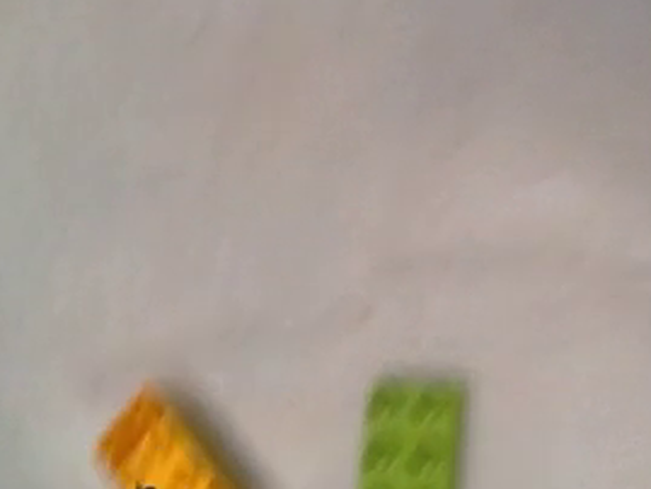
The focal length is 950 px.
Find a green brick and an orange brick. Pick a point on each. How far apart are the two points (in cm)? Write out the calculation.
Green brick: at (410, 482), depth ≈ 29.9 cm
Orange brick: at (173, 475), depth ≈ 32.3 cm
Difference across the image ≈ 8.2 cm
Depth difference = 32.3 - 29.9 = 2.4 cm
Total distance = sqrt(difference across the image^2 + depth difference^2) = sqrt(8.2^2 + 2.4^2) = 8.5 cm
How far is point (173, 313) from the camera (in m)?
0.37
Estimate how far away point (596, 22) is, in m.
0.33
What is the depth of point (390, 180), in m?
0.35
